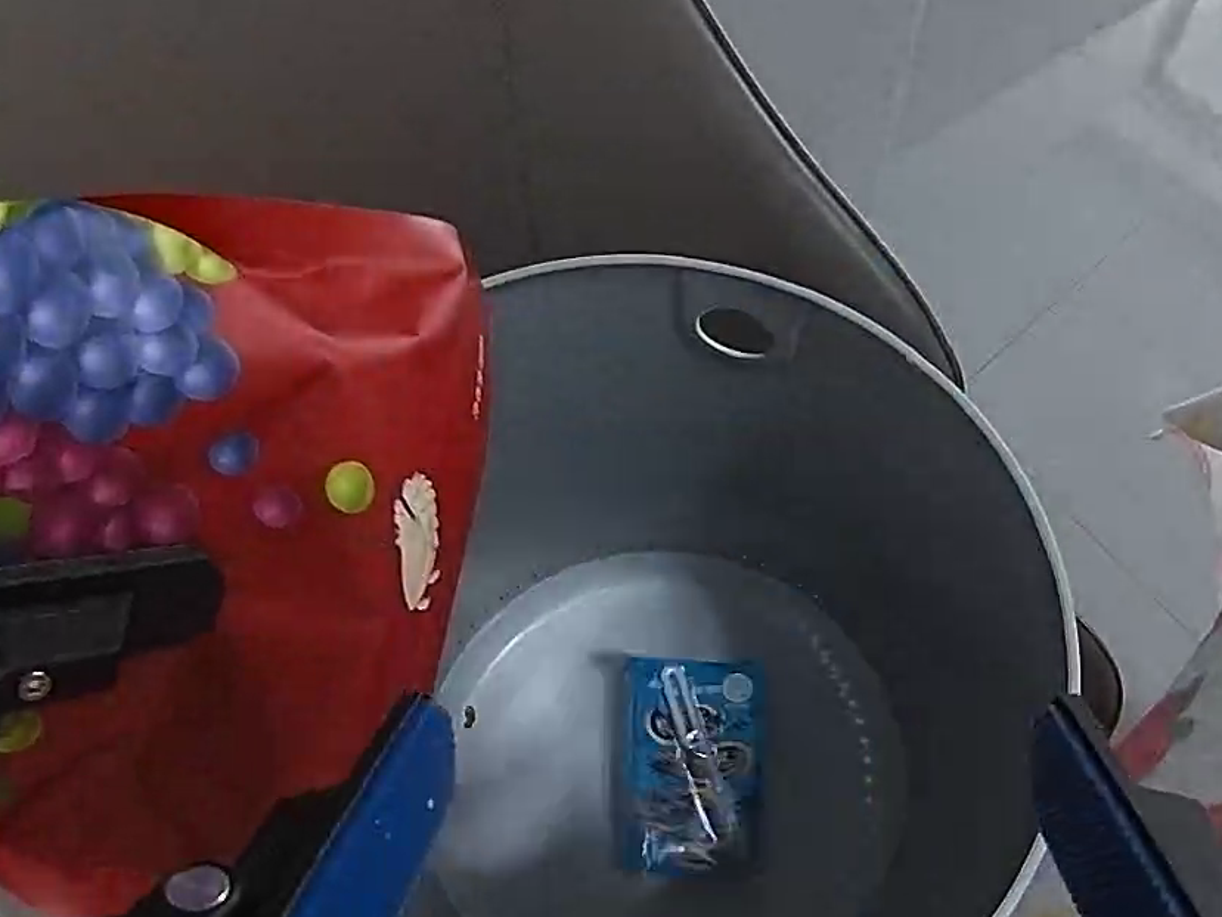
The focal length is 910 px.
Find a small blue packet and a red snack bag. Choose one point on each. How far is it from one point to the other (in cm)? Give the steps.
Small blue packet: at (687, 799), depth ~ 41.4 cm
Red snack bag: at (244, 380), depth ~ 11.9 cm
Offset in the image plane ~ 17.6 cm
Depth offset = 41.4 - 11.9 = 29.5 cm
Total distance = sqrt(offset in the image plane**2 + depth offset**2) = sqrt(17.6**2 + 29.5**2) = 34.4 cm
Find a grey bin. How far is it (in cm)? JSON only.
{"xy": [720, 465], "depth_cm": 34.8}
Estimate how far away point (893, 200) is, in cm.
128.4
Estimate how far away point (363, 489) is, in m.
0.140
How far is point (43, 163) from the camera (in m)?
0.250
